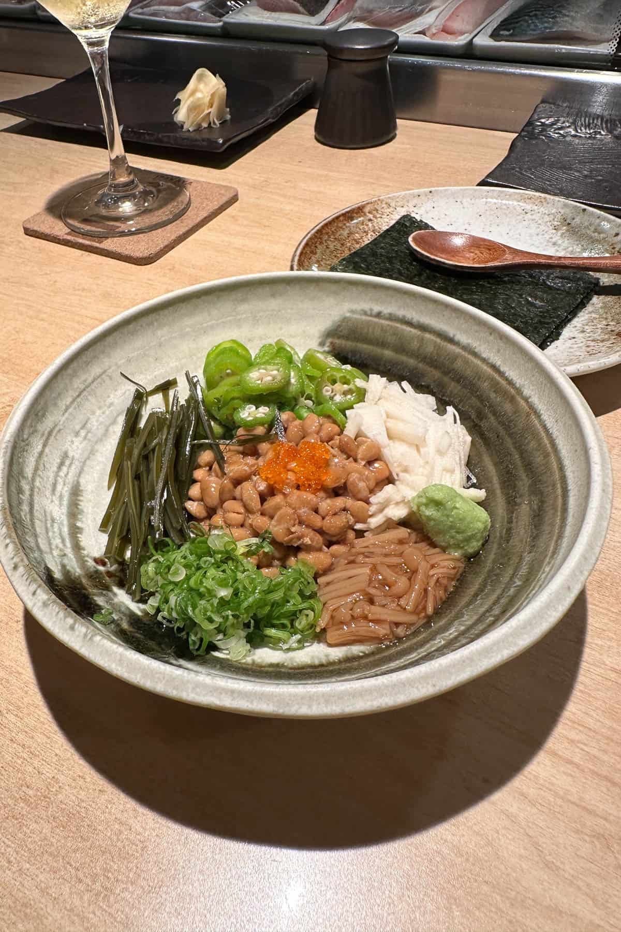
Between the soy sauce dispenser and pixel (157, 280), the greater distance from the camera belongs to the soy sauce dispenser.
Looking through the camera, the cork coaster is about 0.481 m away.
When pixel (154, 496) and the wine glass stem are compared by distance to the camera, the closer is pixel (154, 496).
